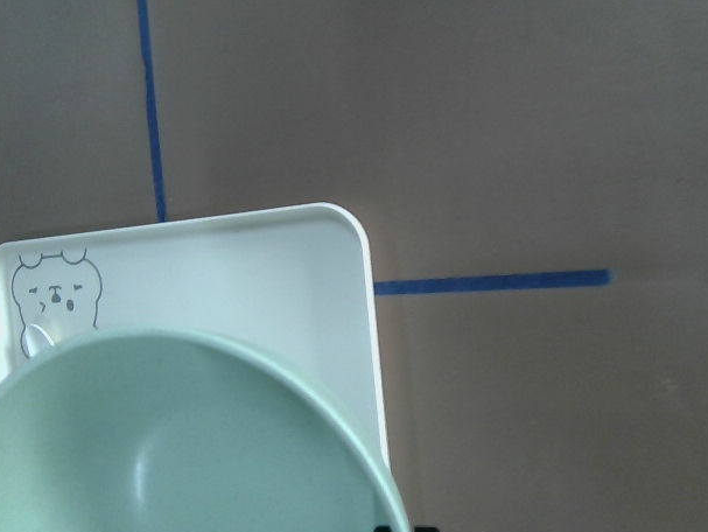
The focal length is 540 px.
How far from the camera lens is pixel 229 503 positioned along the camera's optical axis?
180 mm

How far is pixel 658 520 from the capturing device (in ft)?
1.009

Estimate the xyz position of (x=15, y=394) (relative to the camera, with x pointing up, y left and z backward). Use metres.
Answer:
(-0.041, 0.109, -0.174)

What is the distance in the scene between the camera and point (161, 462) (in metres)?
0.183

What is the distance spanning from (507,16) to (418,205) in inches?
4.99

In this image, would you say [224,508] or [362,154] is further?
[362,154]

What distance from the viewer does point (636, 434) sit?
1.019ft

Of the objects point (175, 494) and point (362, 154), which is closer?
point (175, 494)

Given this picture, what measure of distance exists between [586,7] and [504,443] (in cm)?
26.8

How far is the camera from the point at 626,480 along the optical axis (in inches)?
12.33

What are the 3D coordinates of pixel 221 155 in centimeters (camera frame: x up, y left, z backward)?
(8.4, 10.1, -41.4)

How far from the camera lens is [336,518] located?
7.03 inches

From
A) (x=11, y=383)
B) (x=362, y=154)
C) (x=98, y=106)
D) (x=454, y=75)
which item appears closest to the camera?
(x=11, y=383)

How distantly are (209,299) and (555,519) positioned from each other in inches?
11.23

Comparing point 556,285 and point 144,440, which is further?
point 556,285

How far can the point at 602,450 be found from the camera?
1.043 feet

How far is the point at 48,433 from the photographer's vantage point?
0.178 m

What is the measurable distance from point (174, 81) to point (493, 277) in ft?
0.952

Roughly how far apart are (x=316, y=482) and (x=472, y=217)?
211 mm

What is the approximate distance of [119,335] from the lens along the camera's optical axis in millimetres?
175

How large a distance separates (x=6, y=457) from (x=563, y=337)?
11.11 inches

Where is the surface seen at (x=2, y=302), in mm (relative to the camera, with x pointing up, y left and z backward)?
(-34, 329, -508)

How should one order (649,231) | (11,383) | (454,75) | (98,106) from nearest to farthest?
(11,383) → (649,231) → (454,75) → (98,106)
